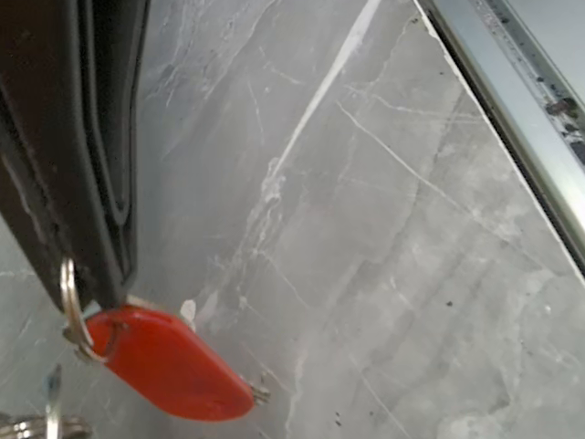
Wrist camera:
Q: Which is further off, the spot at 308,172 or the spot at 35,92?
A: The spot at 308,172.
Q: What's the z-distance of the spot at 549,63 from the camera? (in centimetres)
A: The depth is 26.1 centimeters.
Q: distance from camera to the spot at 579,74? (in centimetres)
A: That's 25.6 centimeters.
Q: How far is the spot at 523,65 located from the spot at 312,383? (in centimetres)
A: Just about 13.2 centimeters.
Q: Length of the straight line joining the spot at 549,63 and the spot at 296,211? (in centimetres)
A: Estimated: 9.8 centimeters.
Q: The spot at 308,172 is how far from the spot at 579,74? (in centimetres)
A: Estimated: 9.1 centimeters.
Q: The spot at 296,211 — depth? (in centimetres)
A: Looks like 26.4 centimeters.
